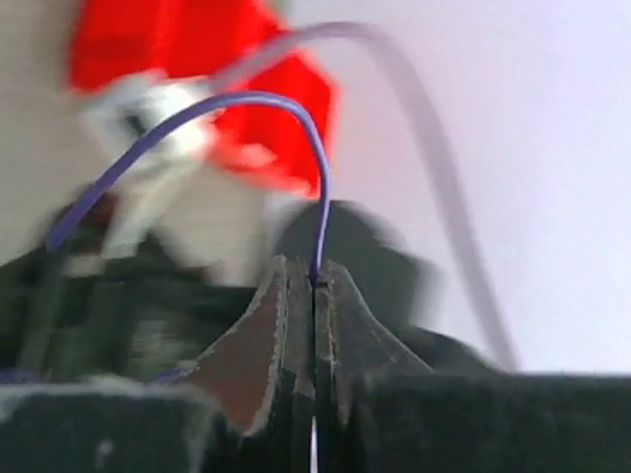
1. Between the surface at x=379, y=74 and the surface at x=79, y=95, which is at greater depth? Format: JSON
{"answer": "surface at x=379, y=74"}
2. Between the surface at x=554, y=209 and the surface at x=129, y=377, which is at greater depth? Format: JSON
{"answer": "surface at x=554, y=209"}
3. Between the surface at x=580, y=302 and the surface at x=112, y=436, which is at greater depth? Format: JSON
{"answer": "surface at x=580, y=302"}
